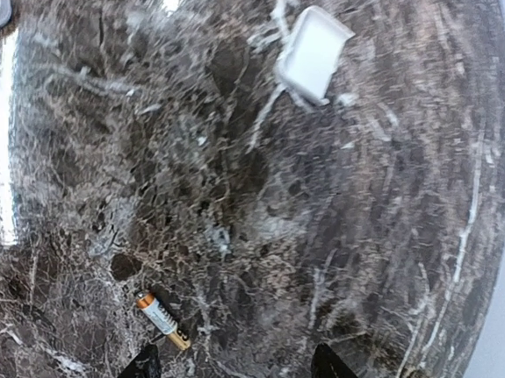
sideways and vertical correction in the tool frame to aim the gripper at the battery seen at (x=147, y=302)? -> left: 1.9 inches, down: 0.9 inches
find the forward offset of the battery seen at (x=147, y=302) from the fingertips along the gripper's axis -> 2.0 inches
